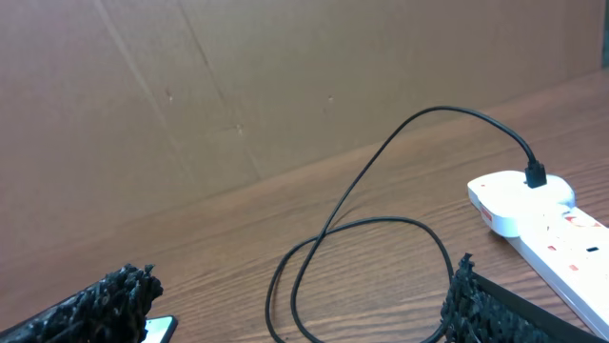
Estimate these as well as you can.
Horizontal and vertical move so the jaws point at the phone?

0.17 metres to the left and 0.25 metres down, then it's aligned.

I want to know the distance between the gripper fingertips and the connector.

0.27 metres from the fingertips.

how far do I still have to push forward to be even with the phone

0.18 metres forward.

